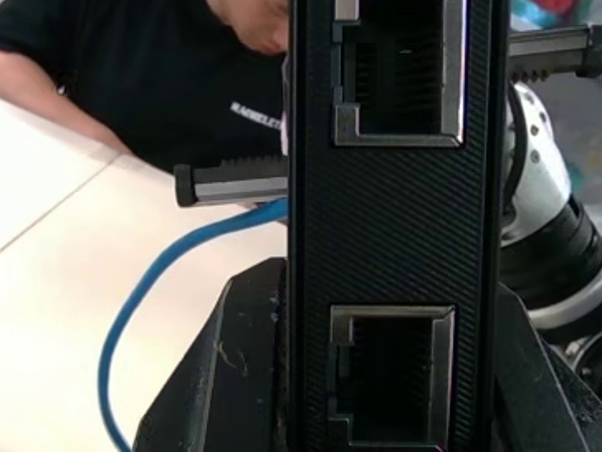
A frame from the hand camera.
please estimate depth for the point at <503, 325>
Answer in cm. Roughly is fine. Leave out the unit.
8
please estimate depth for the point at <283, 414>
Answer in cm. Roughly is fine. Leave out the unit.
7
please estimate depth for the point at <396, 378>
Answer in cm. Roughly is fine. Leave out the unit.
7
please estimate depth for the point at <10, 442>
Answer in cm. Roughly is fine. Leave out the unit.
33
please estimate depth for the point at <399, 118>
Answer in cm. Roughly is fine. Leave out the unit.
7
